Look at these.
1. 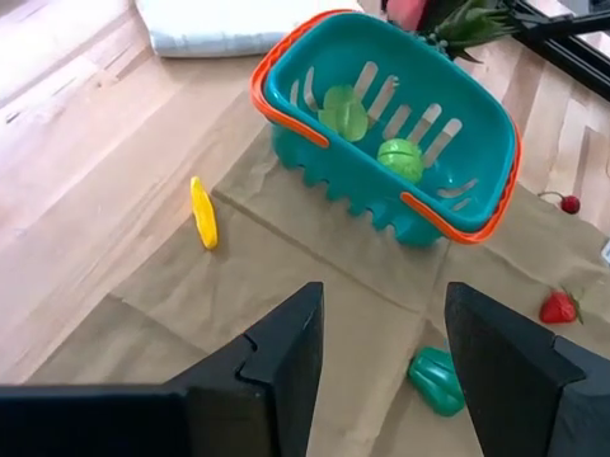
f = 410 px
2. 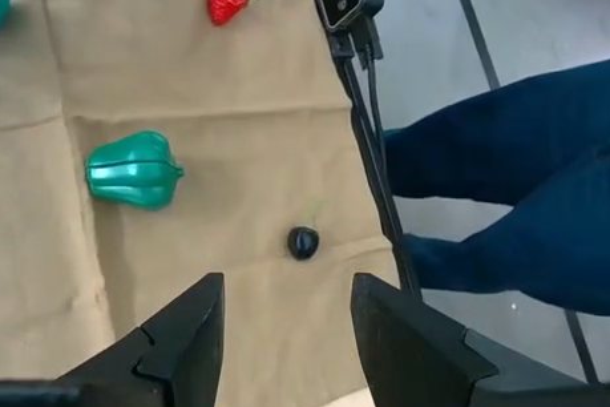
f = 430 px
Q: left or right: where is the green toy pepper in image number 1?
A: right
